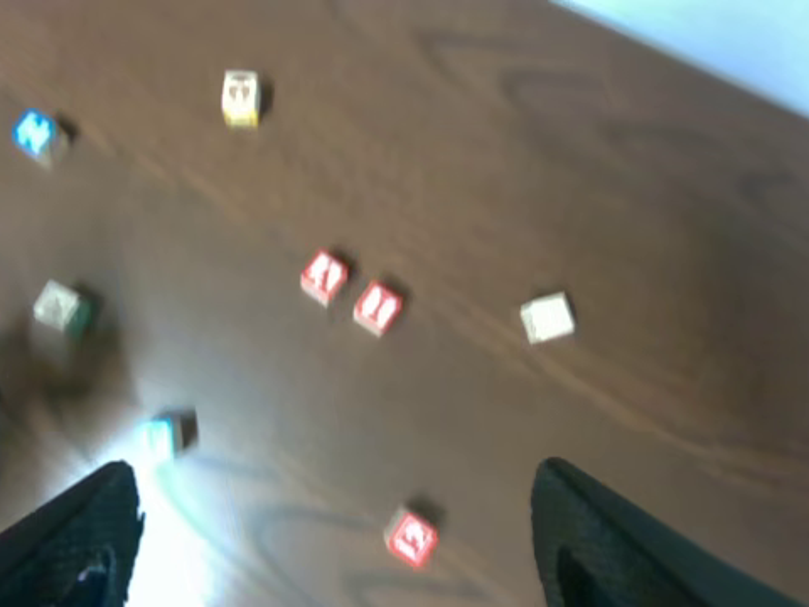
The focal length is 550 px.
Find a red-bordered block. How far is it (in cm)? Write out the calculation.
Position in the image: (378, 306)
Opposite edges: (366, 326), (389, 291)
Size in the image = √((389 − 366)² + (326 − 291)²) = 42 px
Actual size ≈ 3.5 cm
Depth = focal length × actual size / size in the image = 550 × 3.5 / 42 = 45.8 cm
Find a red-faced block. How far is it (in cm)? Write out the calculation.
Position in the image: (408, 533)
Opposite edges: (390, 524), (432, 552)
Size in the image = √((432 − 390)² + (552 − 524)²) = 50 px
Actual size ≈ 3.8 cm
Depth = focal length × actual size / size in the image = 550 × 3.8 / 50 = 41.8 cm
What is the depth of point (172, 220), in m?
0.507
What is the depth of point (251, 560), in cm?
45.5
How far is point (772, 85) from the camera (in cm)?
53.6
